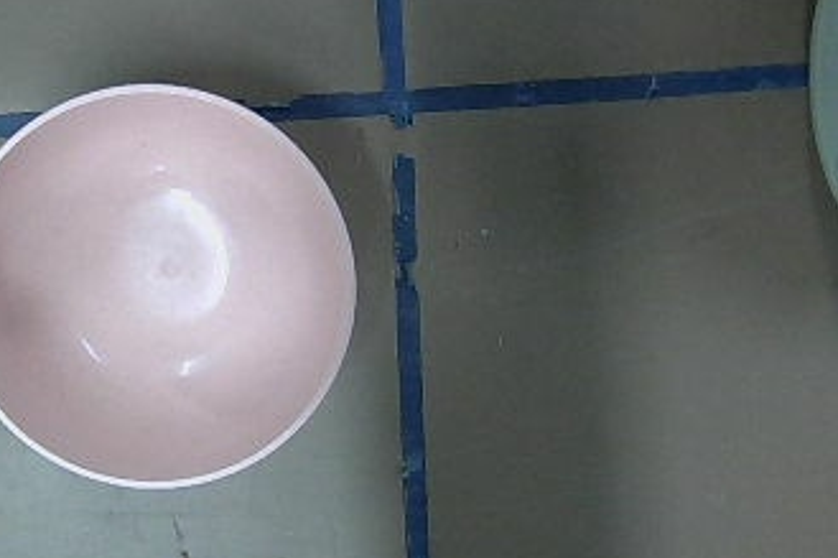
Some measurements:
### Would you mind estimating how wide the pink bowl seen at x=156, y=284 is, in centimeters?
About 15.1 centimeters, judging by the image.

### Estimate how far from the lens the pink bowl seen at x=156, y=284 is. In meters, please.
Roughly 0.490 meters.

